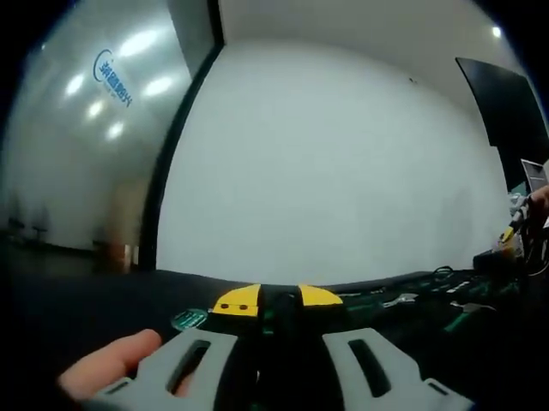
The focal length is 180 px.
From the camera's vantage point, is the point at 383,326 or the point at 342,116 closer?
the point at 383,326

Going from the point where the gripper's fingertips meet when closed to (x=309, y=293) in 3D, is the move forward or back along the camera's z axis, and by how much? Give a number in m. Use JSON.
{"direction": "back", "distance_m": 0.029}

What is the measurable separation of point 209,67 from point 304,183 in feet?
3.261

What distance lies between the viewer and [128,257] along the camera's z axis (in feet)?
1.572

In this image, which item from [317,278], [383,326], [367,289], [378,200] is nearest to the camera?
[383,326]

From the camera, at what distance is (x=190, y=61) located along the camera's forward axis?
2.207ft

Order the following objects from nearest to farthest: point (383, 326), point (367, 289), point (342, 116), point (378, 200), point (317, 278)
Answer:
point (383, 326), point (367, 289), point (317, 278), point (378, 200), point (342, 116)

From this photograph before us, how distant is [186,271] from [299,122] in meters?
0.810

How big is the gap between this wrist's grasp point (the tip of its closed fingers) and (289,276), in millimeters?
548

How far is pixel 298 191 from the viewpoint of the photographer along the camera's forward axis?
2.315 ft

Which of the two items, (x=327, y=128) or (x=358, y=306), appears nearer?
(x=358, y=306)

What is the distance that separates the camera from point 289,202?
2.273 ft

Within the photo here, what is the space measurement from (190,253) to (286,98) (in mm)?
852

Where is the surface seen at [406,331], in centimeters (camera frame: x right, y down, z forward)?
(13.6, 13.4, 12.0)

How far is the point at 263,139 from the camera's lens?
75.1cm

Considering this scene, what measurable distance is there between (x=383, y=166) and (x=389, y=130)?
272 mm

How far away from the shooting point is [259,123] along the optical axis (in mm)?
771

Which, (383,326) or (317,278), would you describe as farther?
(317,278)

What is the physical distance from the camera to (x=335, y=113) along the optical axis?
819mm

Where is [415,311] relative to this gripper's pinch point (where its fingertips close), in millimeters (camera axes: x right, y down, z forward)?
(196, 99, 42)

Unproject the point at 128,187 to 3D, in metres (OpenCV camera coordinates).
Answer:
(-0.529, -0.064, 0.477)

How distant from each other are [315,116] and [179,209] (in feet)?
2.449

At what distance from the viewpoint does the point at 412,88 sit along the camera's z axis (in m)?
0.996

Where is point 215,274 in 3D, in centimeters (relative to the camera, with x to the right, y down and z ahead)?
(-23.2, 25.7, 61.2)

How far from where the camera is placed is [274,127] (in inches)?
30.38

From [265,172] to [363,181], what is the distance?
1.399ft

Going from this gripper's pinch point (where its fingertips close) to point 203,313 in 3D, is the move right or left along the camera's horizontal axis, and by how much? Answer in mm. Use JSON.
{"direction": "left", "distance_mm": 98}
